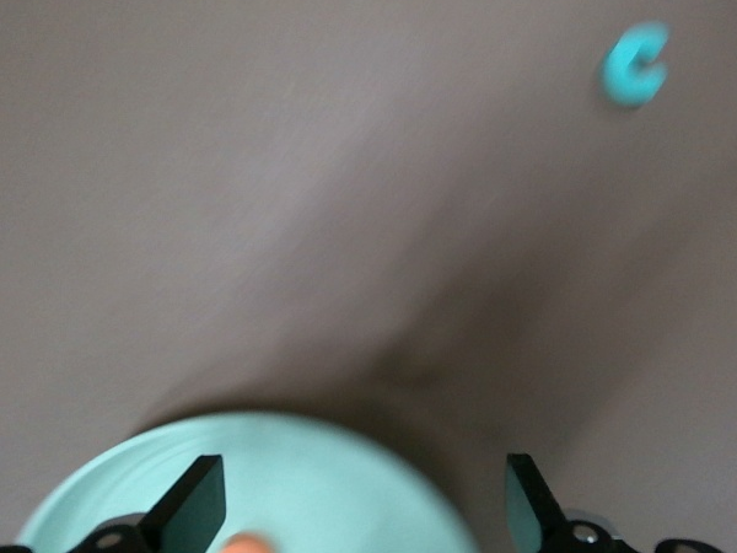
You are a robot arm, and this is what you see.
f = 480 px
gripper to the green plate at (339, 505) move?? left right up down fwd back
1.5 cm left, 3.7 cm down and 3.8 cm forward
